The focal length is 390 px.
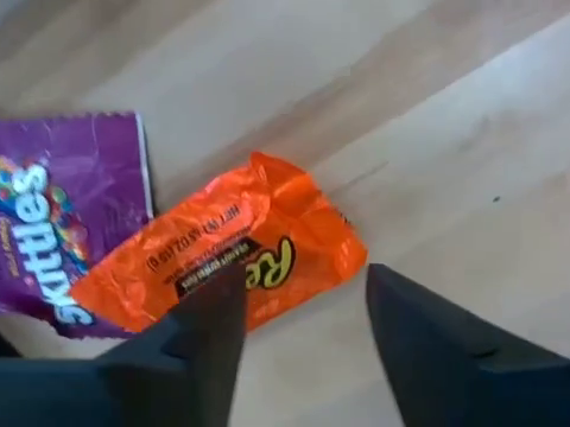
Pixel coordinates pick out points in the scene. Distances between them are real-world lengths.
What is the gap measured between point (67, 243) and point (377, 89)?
0.11m

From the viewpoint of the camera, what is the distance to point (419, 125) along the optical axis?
12.2 centimetres

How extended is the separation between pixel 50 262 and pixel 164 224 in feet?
0.15

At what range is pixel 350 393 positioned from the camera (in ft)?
0.51

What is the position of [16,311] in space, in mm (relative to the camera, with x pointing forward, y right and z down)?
(129, -93, 34)

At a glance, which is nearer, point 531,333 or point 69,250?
point 69,250

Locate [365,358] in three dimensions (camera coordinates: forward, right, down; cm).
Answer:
(15.1, 3.1, 5.7)

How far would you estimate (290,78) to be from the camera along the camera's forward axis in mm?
117

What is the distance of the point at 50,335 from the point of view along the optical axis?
5.88 inches

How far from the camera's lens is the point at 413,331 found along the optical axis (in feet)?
0.26

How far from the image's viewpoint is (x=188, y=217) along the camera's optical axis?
0.11m

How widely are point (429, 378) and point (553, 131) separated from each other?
9.5 centimetres

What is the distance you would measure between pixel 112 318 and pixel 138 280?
0.050 feet

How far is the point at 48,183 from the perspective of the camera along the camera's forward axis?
0.12 meters

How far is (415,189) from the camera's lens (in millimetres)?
128

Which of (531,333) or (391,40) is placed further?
(531,333)
